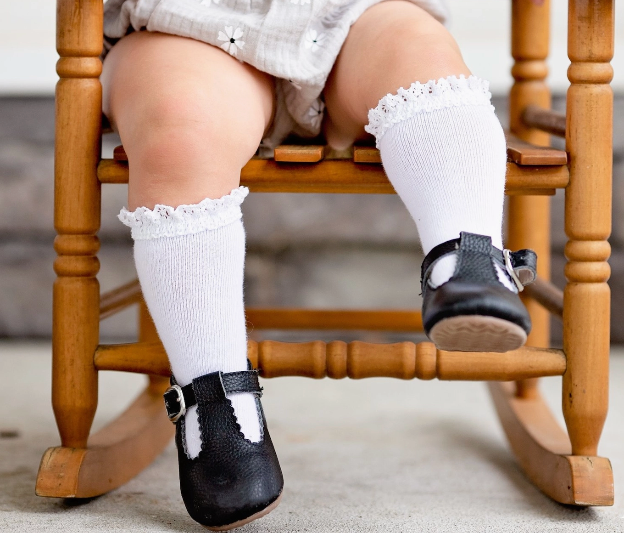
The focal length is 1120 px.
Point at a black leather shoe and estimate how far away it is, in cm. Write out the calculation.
Location: (224, 453)
Edges: (205, 375), (239, 526)
Apparent size = sqrt((239 - 205)^2 + (526 - 375)^2) = 155 px
True size: about 8.8 cm
Distance from the camera = focal length * true size / apparent size = 1120 * 8.8 / 155 = 63.6 cm
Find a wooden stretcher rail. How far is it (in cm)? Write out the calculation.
Location: (356, 359)
Edges: (94, 359), (562, 363)
Apparent size = sqrt((562 - 94)^2 + (363 - 359)^2) = 468 px
True size: about 30.2 cm
Distance from the camera = focal length * true size / apparent size = 1120 * 30.2 / 468 = 72.3 cm
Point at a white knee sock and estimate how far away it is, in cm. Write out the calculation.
Location: (197, 293)
Edges: (181, 206), (246, 438)
Apparent size = sqrt((246 - 181)^2 + (438 - 206)^2) = 241 px
True size: about 14.1 cm
Distance from the camera = focal length * true size / apparent size = 1120 * 14.1 / 241 = 65.5 cm
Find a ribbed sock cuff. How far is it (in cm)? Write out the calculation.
Location: (426, 100)
Edges: (369, 118), (488, 82)
Apparent size = sqrt((488 - 369)^2 + (118 - 82)^2) = 124 px
True size: about 7.4 cm
Distance from the camera = focal length * true size / apparent size = 1120 * 7.4 / 124 = 66.8 cm
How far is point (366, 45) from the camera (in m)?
0.723
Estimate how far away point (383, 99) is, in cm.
67.8
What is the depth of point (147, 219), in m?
0.658
